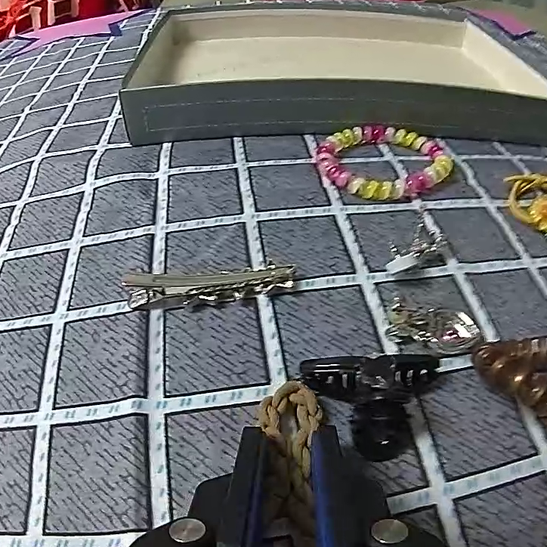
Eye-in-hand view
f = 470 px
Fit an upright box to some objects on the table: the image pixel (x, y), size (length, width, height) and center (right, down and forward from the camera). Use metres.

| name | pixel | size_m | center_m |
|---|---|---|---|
| black hair claw clip | [378, 387] | [0.040, 0.027, 0.016] | [0.027, 0.038, 0.128] |

